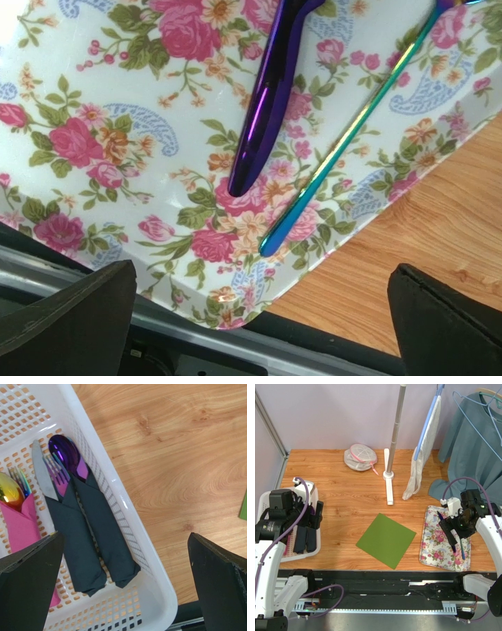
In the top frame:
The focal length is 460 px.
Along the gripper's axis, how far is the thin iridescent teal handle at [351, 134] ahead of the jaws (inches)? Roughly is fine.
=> 4 inches
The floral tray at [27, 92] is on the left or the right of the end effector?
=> left
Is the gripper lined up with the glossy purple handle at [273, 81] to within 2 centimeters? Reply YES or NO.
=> YES
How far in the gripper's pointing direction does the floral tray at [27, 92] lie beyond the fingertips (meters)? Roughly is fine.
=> 0.09 meters
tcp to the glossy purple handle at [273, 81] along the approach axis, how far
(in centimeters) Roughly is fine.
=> 10 centimeters
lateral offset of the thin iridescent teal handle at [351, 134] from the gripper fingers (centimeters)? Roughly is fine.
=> 5 centimeters to the right
